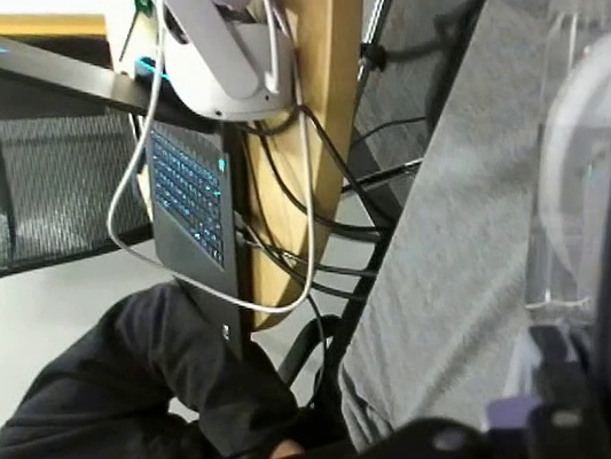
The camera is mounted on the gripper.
Work out whether point x=373, y=341 or point x=183, y=277 is the more distant one.
A: point x=183, y=277
B: point x=373, y=341
A
camera to point x=494, y=39 distance pls
A: 11 cm
B: 48 cm
C: 22 cm
D: 101 cm
B
Estimate depth: point x=41, y=381.
A: 189 cm
B: 116 cm
B
